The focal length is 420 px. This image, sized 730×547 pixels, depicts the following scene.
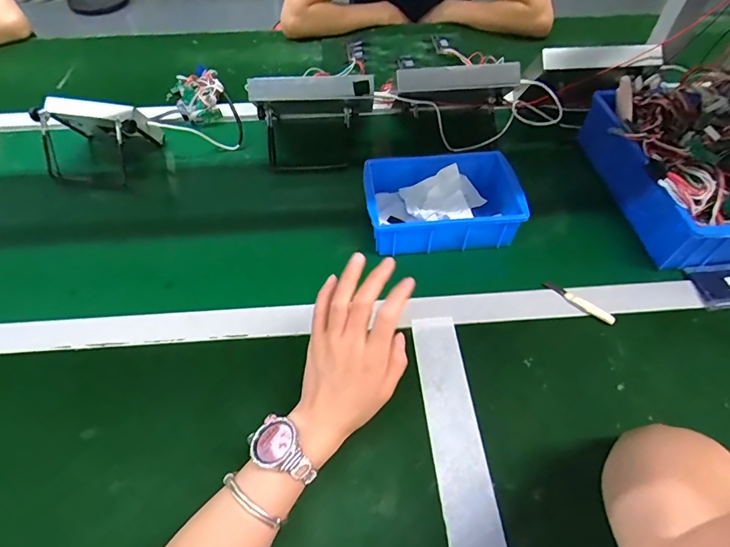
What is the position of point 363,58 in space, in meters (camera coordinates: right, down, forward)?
(-0.003, -0.436, 0.851)

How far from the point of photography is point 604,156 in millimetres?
583

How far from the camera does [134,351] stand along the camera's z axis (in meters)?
0.479

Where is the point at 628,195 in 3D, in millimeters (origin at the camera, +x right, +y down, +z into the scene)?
(361, -106, 573)

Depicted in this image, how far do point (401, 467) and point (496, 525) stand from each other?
0.096 metres

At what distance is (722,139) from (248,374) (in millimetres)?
660

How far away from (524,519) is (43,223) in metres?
0.687

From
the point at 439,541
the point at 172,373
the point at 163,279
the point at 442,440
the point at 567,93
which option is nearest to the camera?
the point at 439,541

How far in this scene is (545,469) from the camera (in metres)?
0.401

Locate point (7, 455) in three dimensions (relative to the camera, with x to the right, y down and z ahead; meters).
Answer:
(-0.358, 0.182, 0.419)

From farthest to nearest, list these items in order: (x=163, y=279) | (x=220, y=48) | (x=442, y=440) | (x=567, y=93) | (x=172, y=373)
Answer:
(x=220, y=48) > (x=567, y=93) > (x=163, y=279) > (x=172, y=373) > (x=442, y=440)

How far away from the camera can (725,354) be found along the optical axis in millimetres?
471

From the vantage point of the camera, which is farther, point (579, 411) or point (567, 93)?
point (567, 93)

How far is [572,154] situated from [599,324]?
286mm

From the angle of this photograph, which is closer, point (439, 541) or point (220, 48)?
point (439, 541)

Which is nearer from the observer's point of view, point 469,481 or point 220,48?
point 469,481

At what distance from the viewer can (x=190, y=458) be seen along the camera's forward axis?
41.5cm

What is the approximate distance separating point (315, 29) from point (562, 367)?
31.91 inches

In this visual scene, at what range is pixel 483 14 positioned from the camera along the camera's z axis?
0.911 m

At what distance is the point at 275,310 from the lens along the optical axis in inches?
19.94

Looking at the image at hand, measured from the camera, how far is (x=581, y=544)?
1.179 feet

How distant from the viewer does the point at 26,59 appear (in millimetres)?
892

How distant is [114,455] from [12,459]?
0.323 feet
